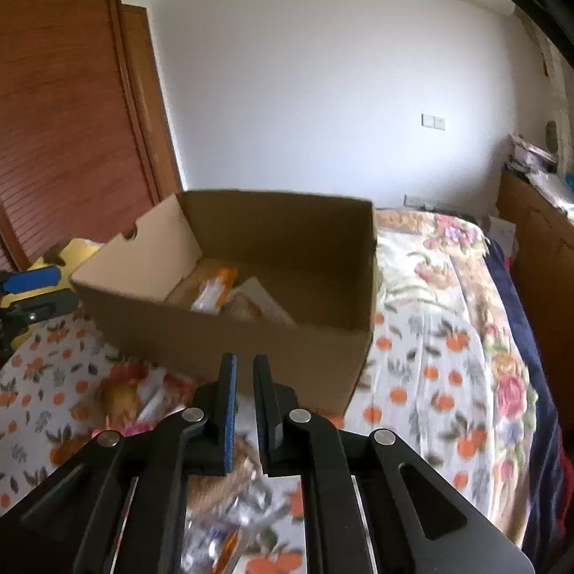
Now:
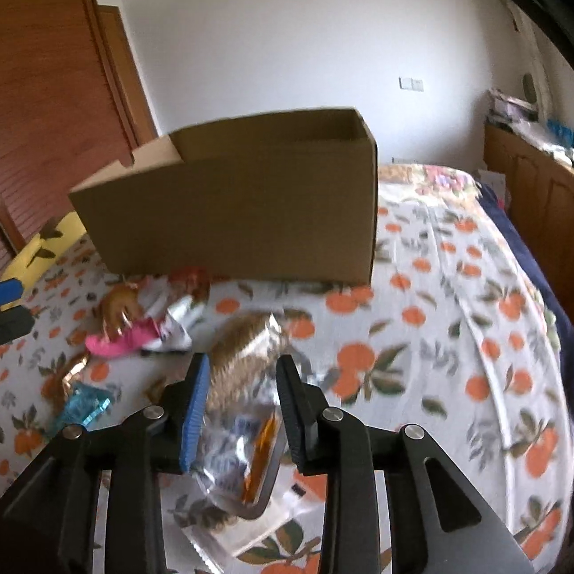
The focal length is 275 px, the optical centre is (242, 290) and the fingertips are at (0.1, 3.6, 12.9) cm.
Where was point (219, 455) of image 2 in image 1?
[197, 550]
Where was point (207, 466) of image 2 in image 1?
[188, 553]
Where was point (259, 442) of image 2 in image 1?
[225, 548]
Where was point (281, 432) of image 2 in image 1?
[241, 543]
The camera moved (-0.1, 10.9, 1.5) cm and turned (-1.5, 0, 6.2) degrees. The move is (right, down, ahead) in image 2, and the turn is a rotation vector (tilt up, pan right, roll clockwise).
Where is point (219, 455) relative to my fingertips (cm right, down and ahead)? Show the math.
In image 1: (197, 550)
Lens distortion: too large to triangulate
Depth by eye ≈ 12.6 cm
Right of the camera ≈ -1.2 cm
Down from the camera ≈ 8.8 cm
From the fingertips = (right, down, depth) - fingertips = (-1.2, 8.8, 12.6) - (0.1, 3.6, 12.9) = (-1.3, 5.2, -0.3) cm
Between the fingers? no
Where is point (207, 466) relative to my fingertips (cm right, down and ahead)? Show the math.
In image 1: (188, 553)
Lens distortion: too large to triangulate
Depth by eye ≈ 12.5 cm
Right of the camera ≈ -1.9 cm
Down from the camera ≈ 9.5 cm
From the fingertips = (right, down, depth) - fingertips = (-1.9, 9.5, 12.5) - (0.1, 3.6, 12.9) = (-2.0, 5.9, -0.4) cm
Between the fingers? no
